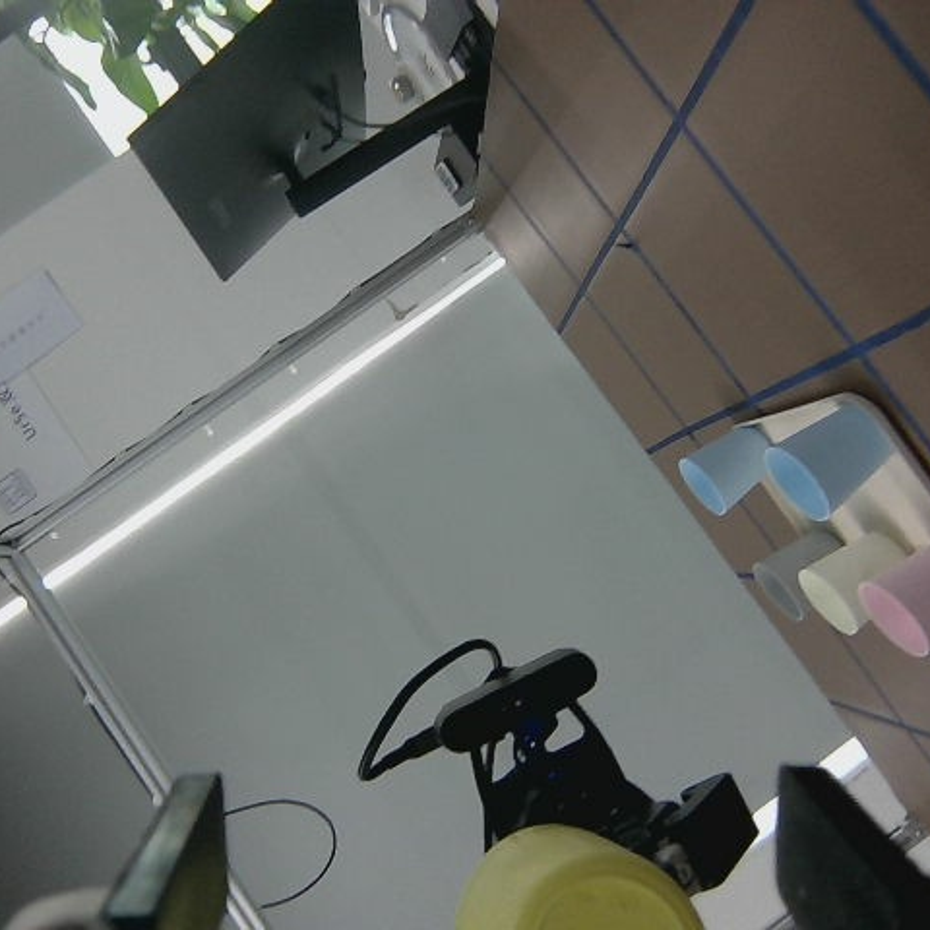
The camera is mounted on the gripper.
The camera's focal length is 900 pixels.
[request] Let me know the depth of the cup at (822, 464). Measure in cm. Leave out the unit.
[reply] 74.9
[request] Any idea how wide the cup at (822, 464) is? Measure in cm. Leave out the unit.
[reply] 6.3
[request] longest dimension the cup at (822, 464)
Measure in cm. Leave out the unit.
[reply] 10.2
